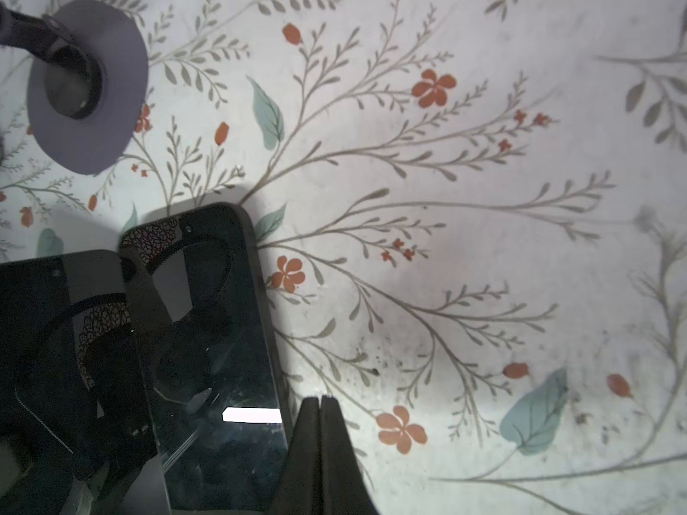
depth of pixel [262, 53]: 12.2 centimetres
camera-to-flat phone at [220, 356] distance: 12.4 centimetres
pixel [484, 84] to the flat phone at [220, 356] straight line: 14.6 centimetres
range pixel [176, 192] to pixel [262, 53]: 7.2 centimetres
